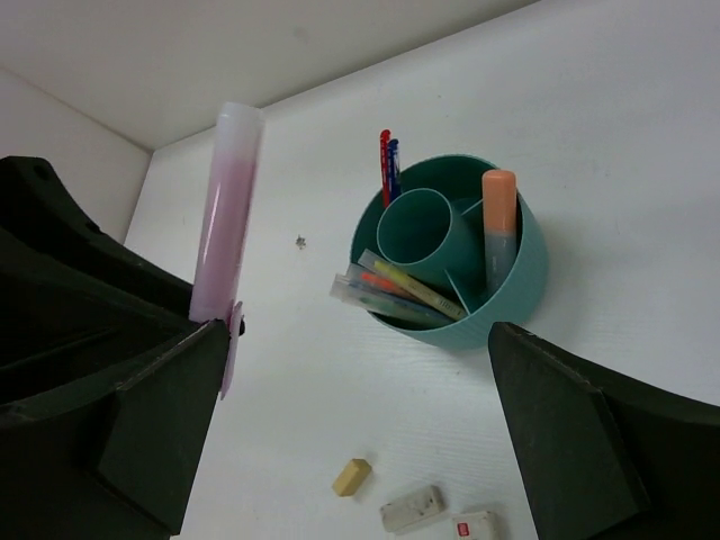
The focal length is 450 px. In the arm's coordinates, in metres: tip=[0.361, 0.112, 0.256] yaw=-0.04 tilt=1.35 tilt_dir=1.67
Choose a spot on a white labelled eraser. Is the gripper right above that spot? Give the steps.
White labelled eraser: at (423, 503)
Going straight down, the gripper lands at: (539, 415)
Error right in the picture ≈ -0.100 m
Error up in the picture ≈ -0.062 m
Picture right, in the arm's axes = (cos(yaw), sin(yaw)) = (cos(-0.04), sin(-0.04)) = (0.999, -0.040)
Picture up, in the arm's axes = (-sin(yaw), cos(yaw)) = (0.040, 0.999)
Move = error right × picture right + error up × picture up = -0.100 × (0.999, -0.040) + (-0.062) × (0.040, 0.999) = (-0.102, -0.058) m
New position = tip + move = (0.361, 0.112) + (-0.102, -0.058) = (0.259, 0.054) m
Length of the move = √((-0.102)² + (-0.058)²) = 0.117 m
Lined up (within 0.02 m)? 0.117 ≥ 0.02, so no
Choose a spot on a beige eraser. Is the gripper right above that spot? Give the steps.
Beige eraser: at (356, 471)
Going straight down, the gripper lands at: (539, 415)
Error right in the picture ≈ -0.159 m
Error up in the picture ≈ -0.038 m
Picture right, in the arm's axes = (cos(yaw), sin(yaw)) = (cos(-0.04), sin(-0.04)) = (0.999, -0.040)
Picture up, in the arm's axes = (-sin(yaw), cos(yaw)) = (0.040, 0.999)
Move = error right × picture right + error up × picture up = -0.159 × (0.999, -0.040) + (-0.038) × (0.040, 0.999) = (-0.160, -0.032) m
New position = tip + move = (0.361, 0.112) + (-0.160, -0.032) = (0.201, 0.080) m
Length of the move = √((-0.160)² + (-0.032)²) = 0.163 m
Lined up (within 0.02 m)? 0.163 ≥ 0.02, so no
